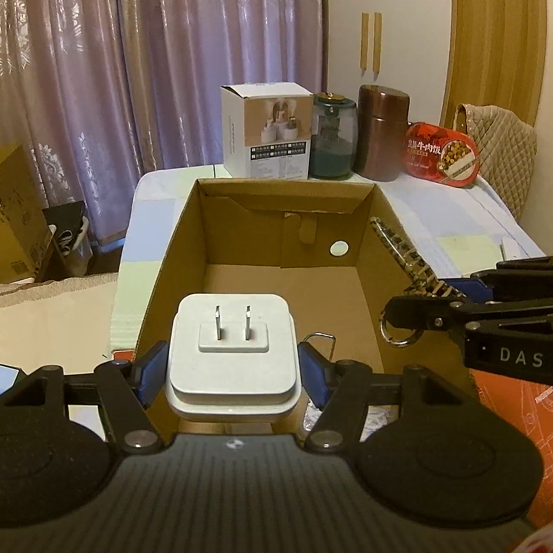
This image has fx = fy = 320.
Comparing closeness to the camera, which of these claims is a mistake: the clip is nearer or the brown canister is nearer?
the brown canister is nearer

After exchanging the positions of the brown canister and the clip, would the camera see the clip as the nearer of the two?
no

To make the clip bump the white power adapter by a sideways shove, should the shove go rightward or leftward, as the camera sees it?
leftward

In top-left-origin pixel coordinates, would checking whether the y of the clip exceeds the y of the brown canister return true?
yes

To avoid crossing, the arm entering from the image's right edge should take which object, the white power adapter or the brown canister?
the brown canister

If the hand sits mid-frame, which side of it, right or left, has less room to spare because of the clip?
right

